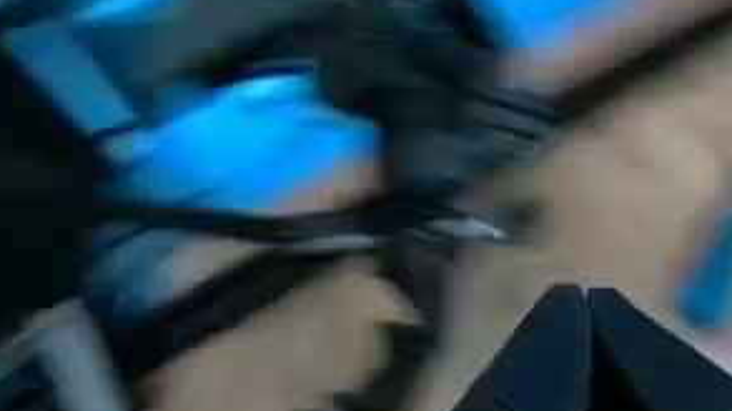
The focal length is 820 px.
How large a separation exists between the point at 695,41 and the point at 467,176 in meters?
0.334

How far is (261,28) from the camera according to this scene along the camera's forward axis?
0.987 m

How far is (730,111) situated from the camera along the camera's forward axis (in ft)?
2.035

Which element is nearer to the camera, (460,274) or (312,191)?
(460,274)

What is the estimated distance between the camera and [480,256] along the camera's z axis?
66.3 cm

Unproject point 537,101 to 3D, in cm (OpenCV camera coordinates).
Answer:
(16.7, -10.1, 76.6)

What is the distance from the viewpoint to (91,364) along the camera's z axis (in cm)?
75.5

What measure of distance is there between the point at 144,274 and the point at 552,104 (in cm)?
44.1

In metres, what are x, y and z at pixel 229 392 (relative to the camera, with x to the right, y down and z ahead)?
(-0.110, 0.157, 0.717)

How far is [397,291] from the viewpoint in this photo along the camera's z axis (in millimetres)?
550

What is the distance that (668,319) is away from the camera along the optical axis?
0.503m

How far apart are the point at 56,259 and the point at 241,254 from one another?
17.4cm

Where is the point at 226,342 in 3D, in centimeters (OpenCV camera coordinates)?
(-12.2, 12.4, 77.7)

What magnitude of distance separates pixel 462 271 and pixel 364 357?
4.04 inches

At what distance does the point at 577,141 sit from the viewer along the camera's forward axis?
2.325 feet

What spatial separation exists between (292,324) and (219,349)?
81 mm

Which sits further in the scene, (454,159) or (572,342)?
(454,159)

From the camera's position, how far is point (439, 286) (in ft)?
1.852

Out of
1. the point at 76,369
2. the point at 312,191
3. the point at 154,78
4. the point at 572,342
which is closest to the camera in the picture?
the point at 572,342

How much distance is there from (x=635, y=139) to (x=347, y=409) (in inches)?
12.74

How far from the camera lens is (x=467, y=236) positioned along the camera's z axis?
0.556m

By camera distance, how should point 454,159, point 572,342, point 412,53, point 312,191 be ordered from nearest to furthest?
point 572,342 < point 454,159 < point 412,53 < point 312,191

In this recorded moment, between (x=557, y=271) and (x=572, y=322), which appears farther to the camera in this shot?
(x=557, y=271)
